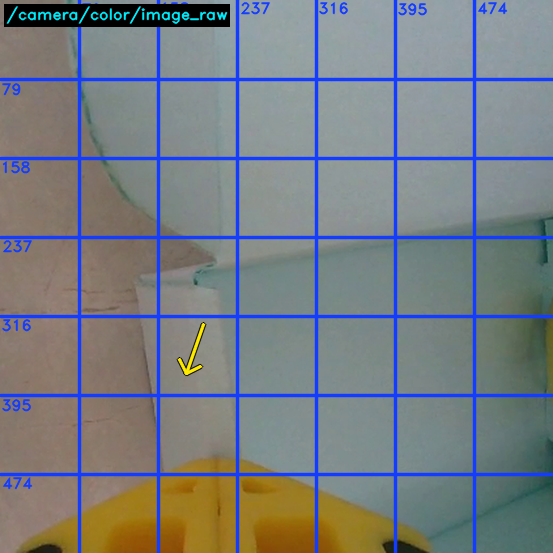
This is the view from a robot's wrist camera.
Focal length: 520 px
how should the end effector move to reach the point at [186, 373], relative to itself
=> Left: 0.2 in, then up: 0.6 in, then forward: 0.6 in.
